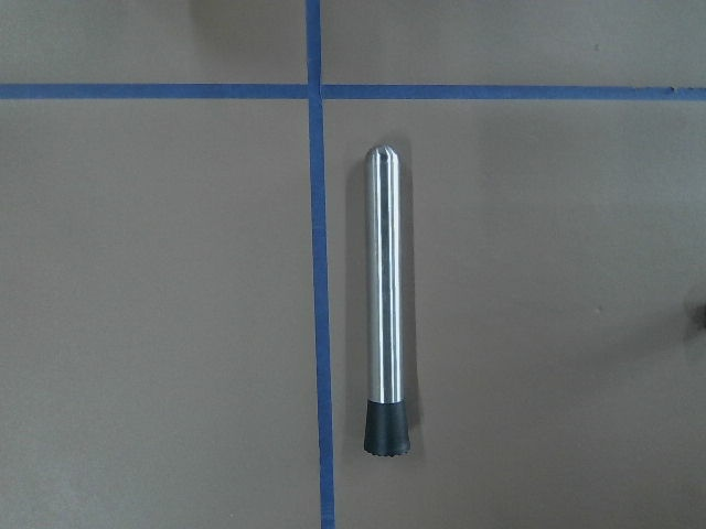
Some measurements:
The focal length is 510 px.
How far off is the surface at (308, 402) from whoever took this picture? Use cm.
36.2cm
depth of the surface at (429, 507)
Use cm.
37.5cm
Is the surface at (584, 122) less than 30cm away from where the picture was taken?
no
I want to know how far the steel muddler at pixel (384, 320) is from the camera. Use cm.
34.8cm
Estimate depth: the surface at (432, 266). Use cm.
36.7cm
Tell me the distance between the camera and the surface at (684, 473). Use cm.
39.5cm
